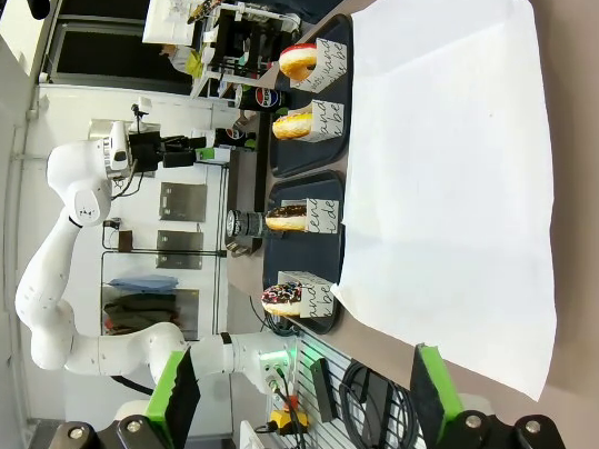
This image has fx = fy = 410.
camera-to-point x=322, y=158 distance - 63cm
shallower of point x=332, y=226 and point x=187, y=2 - Point x=332, y=226
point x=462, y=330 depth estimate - 35cm
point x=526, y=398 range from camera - 29cm
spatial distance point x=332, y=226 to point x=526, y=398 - 37cm
